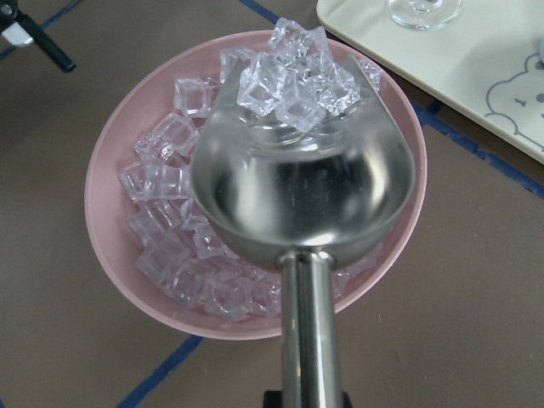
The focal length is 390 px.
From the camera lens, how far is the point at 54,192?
35.6 centimetres

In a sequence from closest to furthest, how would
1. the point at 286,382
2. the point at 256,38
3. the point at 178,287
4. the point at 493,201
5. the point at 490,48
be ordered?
1. the point at 286,382
2. the point at 178,287
3. the point at 256,38
4. the point at 493,201
5. the point at 490,48

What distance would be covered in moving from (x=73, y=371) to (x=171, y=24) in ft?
1.135

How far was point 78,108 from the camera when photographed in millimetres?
393

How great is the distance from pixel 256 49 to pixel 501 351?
26.0 centimetres

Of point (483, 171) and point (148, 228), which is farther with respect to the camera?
point (483, 171)

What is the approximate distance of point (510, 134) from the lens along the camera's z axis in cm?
30.2

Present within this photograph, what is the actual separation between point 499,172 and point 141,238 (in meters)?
0.269

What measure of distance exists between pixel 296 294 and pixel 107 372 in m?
0.220

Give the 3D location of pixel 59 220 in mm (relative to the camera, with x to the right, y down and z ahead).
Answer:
(-187, 16, 343)

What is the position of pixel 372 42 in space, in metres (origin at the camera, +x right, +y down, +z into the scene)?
(0.094, -0.152, 0.372)

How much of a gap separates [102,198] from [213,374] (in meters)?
0.142

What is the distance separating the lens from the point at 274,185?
158 millimetres

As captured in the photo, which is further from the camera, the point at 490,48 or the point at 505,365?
the point at 490,48

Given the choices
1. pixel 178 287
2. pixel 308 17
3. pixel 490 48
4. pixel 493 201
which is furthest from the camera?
pixel 308 17

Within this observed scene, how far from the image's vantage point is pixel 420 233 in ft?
0.962

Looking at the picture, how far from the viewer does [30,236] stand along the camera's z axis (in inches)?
13.43

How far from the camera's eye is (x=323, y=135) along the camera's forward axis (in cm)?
17.6

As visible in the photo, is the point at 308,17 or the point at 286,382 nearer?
the point at 286,382

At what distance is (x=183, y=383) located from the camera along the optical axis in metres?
0.274

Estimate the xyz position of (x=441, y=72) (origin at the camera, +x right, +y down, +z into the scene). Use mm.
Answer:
(149, -115, 347)

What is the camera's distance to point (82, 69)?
1.361ft

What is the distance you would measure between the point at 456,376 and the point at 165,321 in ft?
0.615
